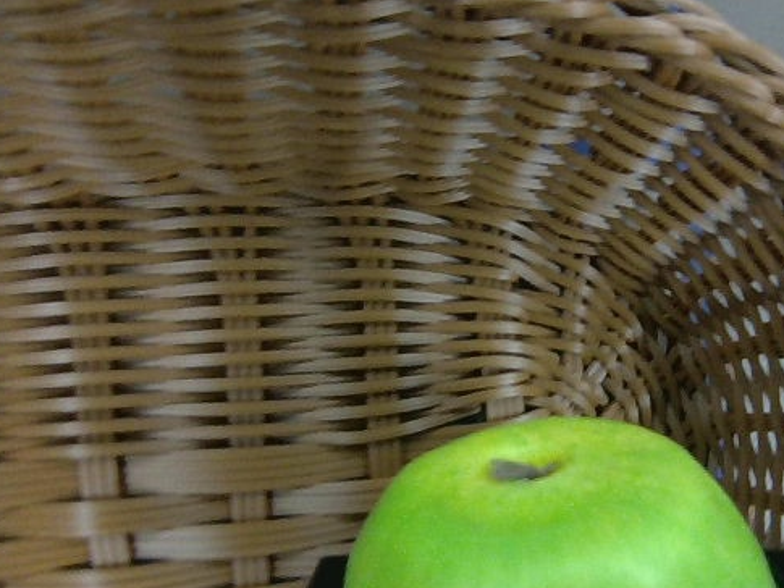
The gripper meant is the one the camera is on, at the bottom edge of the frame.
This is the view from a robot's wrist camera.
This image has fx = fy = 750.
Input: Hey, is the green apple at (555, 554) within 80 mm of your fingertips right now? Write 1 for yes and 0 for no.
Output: 1
